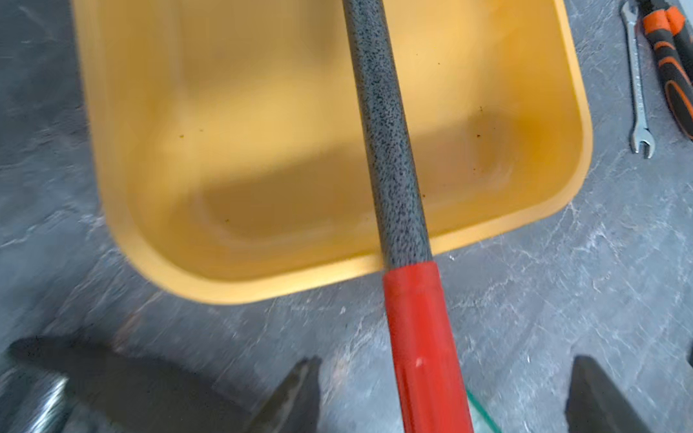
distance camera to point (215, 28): 27.2cm.
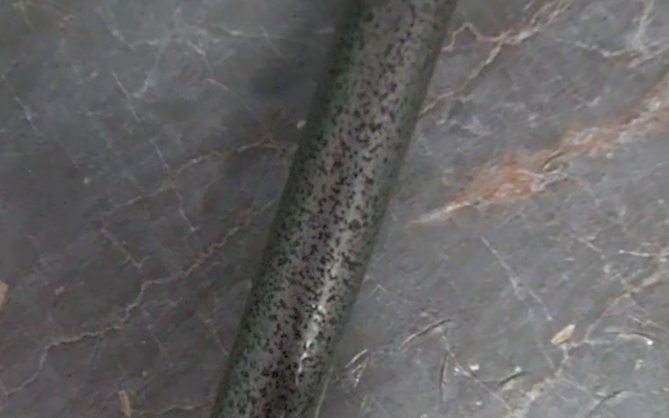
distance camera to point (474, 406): 14.0cm.
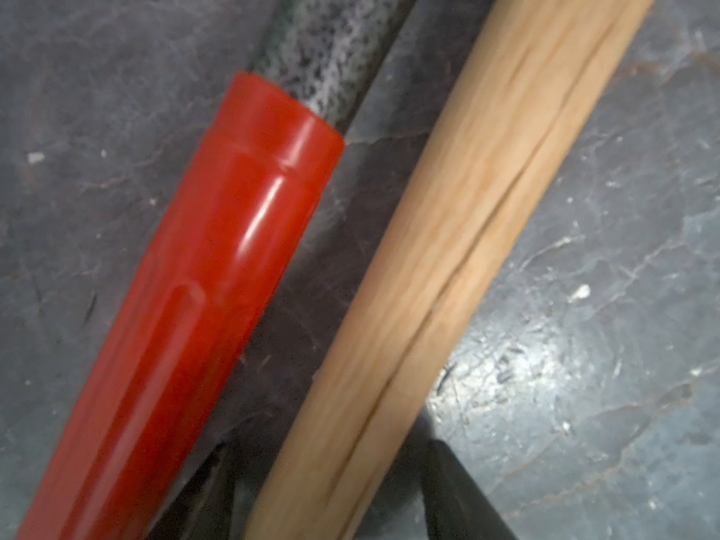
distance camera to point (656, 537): 11.1cm.
